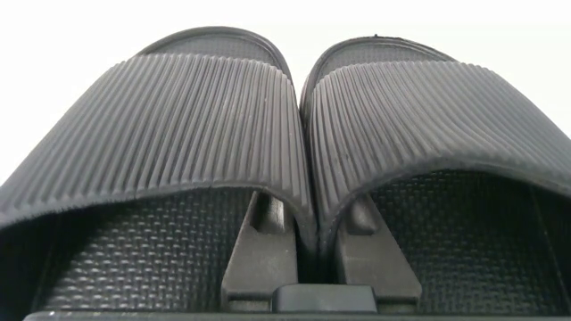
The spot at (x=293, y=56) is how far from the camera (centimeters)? around 28.1 centimeters
